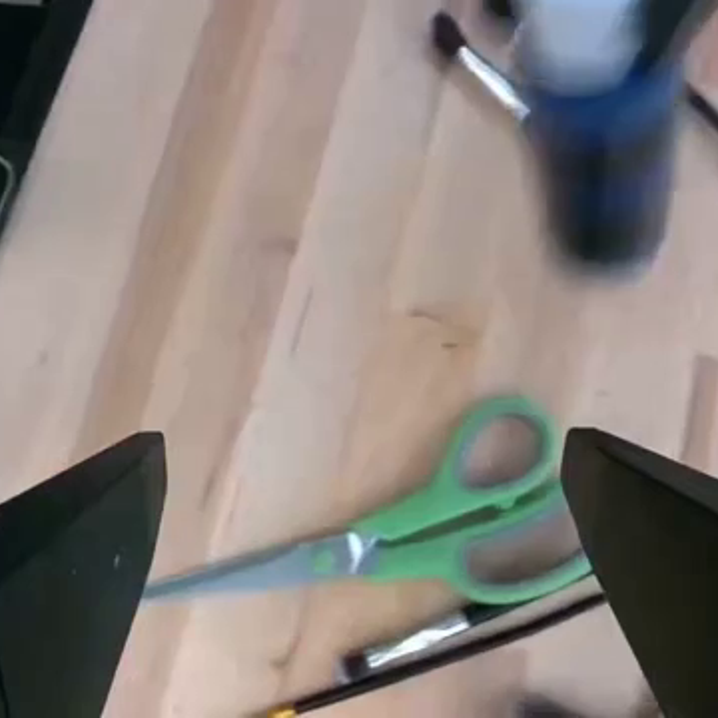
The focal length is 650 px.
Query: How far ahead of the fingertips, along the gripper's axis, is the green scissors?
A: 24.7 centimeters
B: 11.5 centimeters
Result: B
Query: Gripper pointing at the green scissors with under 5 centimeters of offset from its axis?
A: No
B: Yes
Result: A
